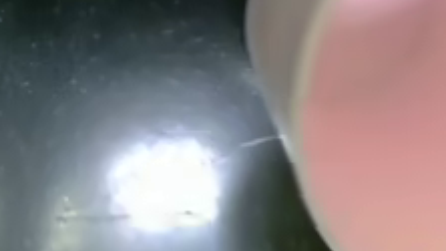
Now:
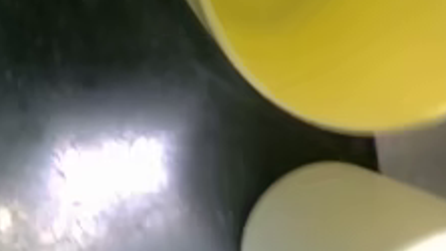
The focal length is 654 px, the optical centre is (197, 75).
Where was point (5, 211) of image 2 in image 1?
out of view
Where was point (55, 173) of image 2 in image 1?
out of view
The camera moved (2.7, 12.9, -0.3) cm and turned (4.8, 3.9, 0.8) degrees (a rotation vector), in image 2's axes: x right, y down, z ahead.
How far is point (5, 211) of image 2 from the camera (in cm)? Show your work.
Same point in image 1: out of view, so can't triangulate
Depth ~ 19.7 cm
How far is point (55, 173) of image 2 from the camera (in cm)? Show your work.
Same point in image 1: out of view, so can't triangulate
Depth ~ 19.9 cm
